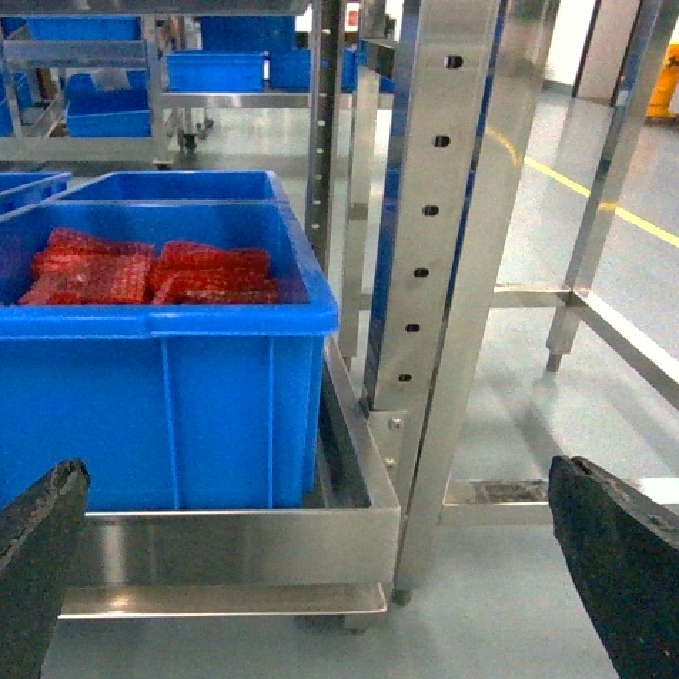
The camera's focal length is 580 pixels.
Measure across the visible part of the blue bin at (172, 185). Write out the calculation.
True size ≈ 34.1 cm
Edges: (85, 185), (281, 187)
Apparent size = √((281 − 85)² + (187 − 185)²) = 196 px
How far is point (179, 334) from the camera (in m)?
0.341
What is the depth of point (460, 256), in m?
0.482
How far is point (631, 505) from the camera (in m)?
0.088
